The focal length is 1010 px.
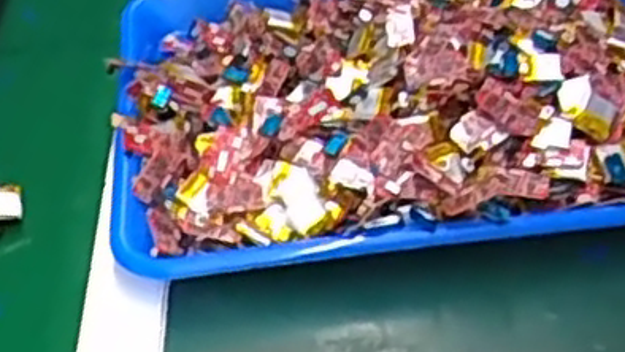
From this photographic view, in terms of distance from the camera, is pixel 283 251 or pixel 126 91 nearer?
pixel 283 251

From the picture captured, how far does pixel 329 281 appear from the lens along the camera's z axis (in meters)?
0.49

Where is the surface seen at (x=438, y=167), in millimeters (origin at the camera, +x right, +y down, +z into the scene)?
(62, -4, 499)

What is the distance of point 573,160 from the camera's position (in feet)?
1.63

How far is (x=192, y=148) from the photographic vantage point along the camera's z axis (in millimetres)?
535

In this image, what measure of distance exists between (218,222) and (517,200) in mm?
148

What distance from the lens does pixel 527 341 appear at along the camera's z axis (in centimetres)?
47.4

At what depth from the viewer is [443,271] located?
19.37 inches

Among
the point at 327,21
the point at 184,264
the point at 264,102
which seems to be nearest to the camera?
the point at 184,264

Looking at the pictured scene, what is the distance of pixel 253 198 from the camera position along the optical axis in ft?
1.67

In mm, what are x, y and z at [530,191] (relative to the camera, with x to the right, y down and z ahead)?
(107, 7, 494)

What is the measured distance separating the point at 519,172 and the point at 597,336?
3.44 inches

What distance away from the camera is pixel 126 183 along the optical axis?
52.0 cm

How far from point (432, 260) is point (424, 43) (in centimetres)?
12.8

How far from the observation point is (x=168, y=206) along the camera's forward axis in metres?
0.53

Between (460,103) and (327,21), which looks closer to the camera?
(460,103)

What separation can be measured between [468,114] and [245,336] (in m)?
0.16

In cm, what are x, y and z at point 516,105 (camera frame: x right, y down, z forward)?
(10.1, -3.5, 49.9)

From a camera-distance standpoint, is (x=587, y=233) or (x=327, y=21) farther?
(x=327, y=21)

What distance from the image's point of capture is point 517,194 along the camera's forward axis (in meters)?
0.49

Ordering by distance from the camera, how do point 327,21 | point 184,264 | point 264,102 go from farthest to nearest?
point 327,21, point 264,102, point 184,264

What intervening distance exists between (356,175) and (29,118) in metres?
0.22
